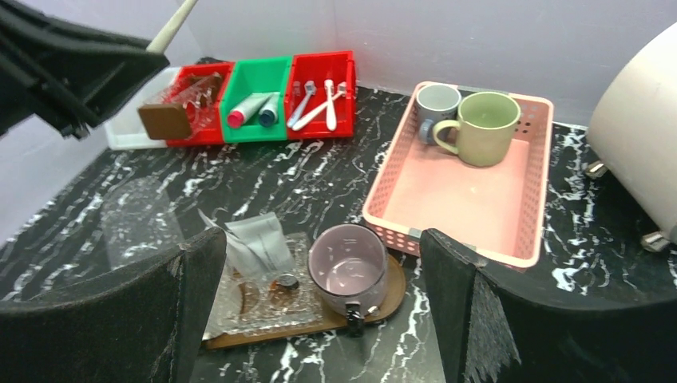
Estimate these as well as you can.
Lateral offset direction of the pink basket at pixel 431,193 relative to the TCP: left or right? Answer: right
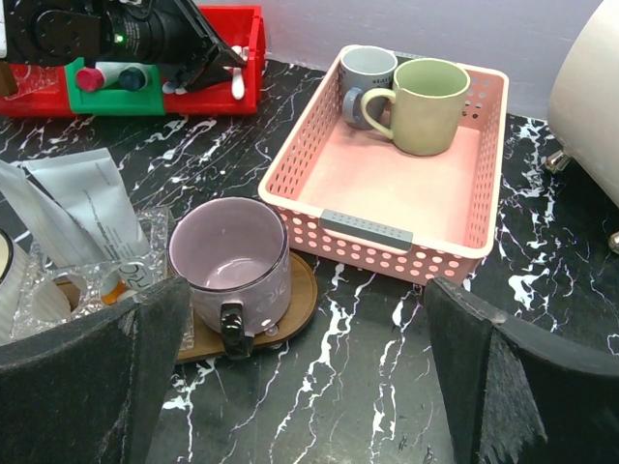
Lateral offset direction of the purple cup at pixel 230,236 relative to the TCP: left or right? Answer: left
